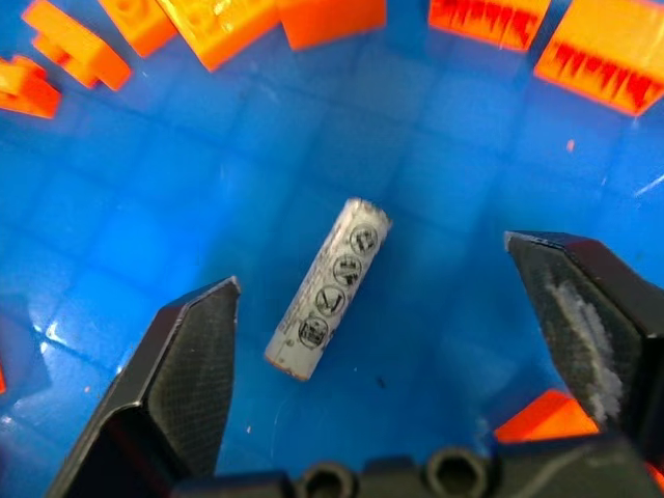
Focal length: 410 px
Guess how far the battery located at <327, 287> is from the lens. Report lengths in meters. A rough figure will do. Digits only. 0.11
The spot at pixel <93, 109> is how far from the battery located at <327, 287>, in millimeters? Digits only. 115
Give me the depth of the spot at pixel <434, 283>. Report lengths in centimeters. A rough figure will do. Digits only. 12
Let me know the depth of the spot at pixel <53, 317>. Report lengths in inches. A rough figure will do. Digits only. 5
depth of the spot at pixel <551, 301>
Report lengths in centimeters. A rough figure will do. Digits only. 8
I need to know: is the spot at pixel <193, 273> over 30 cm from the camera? No
